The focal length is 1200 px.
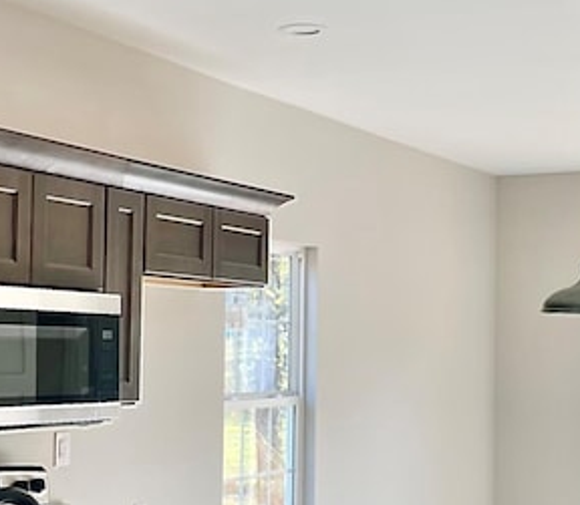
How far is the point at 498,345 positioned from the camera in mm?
7649

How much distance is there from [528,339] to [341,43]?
3.71m

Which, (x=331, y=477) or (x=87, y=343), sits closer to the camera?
(x=87, y=343)

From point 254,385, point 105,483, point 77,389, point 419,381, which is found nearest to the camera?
point 77,389

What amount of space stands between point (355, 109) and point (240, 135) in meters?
0.70

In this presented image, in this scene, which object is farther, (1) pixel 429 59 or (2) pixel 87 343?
(1) pixel 429 59

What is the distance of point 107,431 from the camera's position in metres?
4.23

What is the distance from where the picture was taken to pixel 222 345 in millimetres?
4956

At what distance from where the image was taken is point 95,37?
4.25 m

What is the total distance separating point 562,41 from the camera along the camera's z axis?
4.28 metres

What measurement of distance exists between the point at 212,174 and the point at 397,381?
201 centimetres

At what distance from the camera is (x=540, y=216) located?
7.57 meters

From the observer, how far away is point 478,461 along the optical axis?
7.38 metres

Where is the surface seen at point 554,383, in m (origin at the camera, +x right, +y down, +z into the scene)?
(1.66, 0.82, 7.47)

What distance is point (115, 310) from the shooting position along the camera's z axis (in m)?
3.67

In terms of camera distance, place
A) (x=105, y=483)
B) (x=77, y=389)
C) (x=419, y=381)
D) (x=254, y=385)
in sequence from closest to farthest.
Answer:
(x=77, y=389), (x=105, y=483), (x=254, y=385), (x=419, y=381)

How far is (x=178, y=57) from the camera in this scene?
458cm

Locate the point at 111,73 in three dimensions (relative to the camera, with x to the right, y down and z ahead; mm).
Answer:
(-635, -635, 4324)

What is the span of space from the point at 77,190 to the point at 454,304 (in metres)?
3.91

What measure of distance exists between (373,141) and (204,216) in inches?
84.1

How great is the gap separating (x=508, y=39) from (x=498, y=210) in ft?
11.6

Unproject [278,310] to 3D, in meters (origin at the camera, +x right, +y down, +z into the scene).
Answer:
(-0.05, 0.27, 5.58)

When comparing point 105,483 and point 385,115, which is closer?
point 105,483
